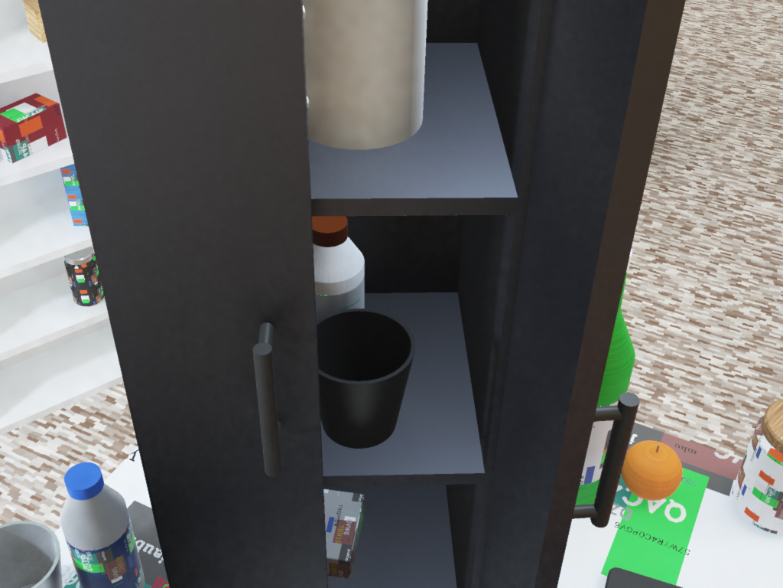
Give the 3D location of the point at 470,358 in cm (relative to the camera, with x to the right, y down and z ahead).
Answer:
(6.3, 5.2, 74.8)

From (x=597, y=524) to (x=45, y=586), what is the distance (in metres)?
0.494

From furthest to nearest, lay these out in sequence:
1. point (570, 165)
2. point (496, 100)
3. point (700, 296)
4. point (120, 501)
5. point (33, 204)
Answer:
point (700, 296)
point (33, 204)
point (120, 501)
point (496, 100)
point (570, 165)

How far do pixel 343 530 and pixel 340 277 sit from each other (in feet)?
0.964

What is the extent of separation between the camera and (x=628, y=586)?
87.4 cm

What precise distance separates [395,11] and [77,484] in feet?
1.578

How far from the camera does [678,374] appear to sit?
2.176 m

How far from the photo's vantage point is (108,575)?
823mm

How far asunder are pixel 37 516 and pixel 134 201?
59.75 inches

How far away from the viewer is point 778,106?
10.613ft

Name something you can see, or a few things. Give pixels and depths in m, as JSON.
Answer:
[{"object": "bottle", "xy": [99, 531], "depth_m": 0.789}, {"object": "mug", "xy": [364, 70], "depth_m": 0.534}]

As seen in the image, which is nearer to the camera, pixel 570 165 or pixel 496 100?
pixel 570 165

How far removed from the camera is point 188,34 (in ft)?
1.459

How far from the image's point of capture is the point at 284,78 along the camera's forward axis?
460 millimetres

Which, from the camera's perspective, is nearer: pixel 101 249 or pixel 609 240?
pixel 609 240

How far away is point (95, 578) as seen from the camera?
2.700 ft

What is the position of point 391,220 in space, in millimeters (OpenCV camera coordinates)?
(0, -62, 785)

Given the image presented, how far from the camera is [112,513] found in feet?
2.610
